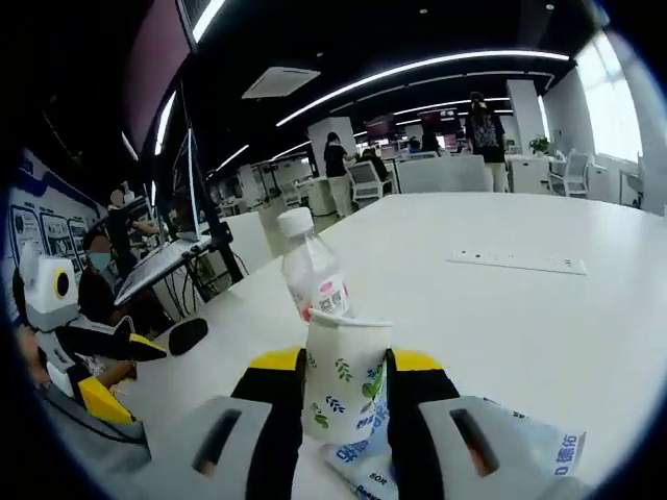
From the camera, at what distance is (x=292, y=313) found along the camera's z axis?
14.17 inches

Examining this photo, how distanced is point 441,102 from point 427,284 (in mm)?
5372

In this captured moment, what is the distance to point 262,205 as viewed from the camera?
4813mm

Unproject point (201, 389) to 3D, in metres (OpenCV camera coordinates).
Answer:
(-0.203, 0.193, 0.220)

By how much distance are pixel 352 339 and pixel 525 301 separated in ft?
0.933

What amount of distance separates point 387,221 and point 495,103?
17.558 feet

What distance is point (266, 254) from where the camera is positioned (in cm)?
198.4

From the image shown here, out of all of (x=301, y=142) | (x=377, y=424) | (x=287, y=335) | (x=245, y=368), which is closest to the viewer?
(x=377, y=424)

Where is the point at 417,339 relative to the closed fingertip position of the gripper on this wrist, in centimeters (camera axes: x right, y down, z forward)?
(7.9, 4.9, 11.7)

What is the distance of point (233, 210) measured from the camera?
461.2cm

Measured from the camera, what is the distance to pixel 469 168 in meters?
0.862

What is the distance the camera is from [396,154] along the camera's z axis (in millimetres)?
3199

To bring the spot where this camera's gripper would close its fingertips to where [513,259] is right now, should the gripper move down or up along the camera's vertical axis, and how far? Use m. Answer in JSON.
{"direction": "up", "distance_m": 0.044}

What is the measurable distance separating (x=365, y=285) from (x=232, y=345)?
253 millimetres

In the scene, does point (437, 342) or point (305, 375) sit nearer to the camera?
point (305, 375)

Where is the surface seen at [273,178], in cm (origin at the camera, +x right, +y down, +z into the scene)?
(-163.4, -176.0, 473.4)

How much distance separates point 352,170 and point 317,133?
2754mm

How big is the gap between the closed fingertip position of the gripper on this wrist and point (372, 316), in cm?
18.4

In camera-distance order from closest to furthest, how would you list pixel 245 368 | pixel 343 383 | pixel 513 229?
pixel 343 383, pixel 245 368, pixel 513 229

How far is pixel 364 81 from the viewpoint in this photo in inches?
118.72

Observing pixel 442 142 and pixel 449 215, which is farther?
pixel 442 142

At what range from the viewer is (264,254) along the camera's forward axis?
197.1 centimetres

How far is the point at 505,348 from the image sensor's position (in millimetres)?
181

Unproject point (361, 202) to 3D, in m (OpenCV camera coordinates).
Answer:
(0.252, -0.735, 3.079)

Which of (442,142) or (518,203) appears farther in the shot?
(442,142)

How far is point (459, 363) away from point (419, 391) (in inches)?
6.71

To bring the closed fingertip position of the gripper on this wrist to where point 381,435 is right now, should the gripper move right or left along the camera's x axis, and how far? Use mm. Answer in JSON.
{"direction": "right", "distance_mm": 21}
